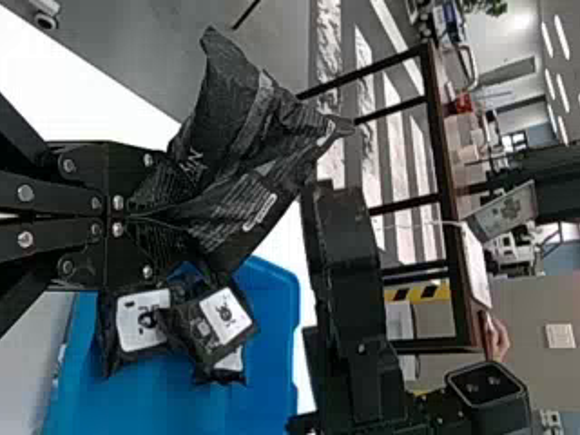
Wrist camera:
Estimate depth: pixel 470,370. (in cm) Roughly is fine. 30 cm.
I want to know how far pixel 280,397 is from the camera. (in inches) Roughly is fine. 21 in.
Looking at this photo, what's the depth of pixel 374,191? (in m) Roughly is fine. 3.41 m.
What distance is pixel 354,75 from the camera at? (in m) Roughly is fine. 1.74 m.
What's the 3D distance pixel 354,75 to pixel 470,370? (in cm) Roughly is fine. 164 cm.
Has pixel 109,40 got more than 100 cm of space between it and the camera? Yes.
